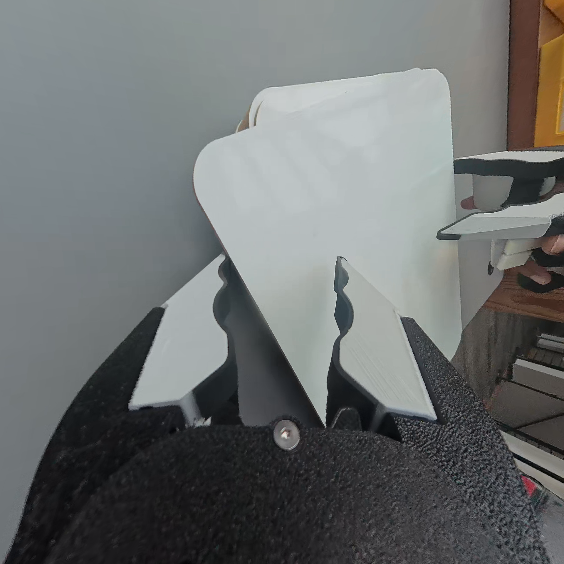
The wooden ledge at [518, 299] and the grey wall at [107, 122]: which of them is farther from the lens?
The wooden ledge, I'd say.
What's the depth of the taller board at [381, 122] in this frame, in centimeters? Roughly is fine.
17 centimeters or so.
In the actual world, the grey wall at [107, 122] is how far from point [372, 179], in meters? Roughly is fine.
Somewhere around 0.16 meters.
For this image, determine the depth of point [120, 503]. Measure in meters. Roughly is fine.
Point [120, 503] sits about 0.04 meters away.
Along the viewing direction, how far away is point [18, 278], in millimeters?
107 millimeters from the camera.
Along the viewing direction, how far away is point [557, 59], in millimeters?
Roughly 347 millimeters from the viewpoint.
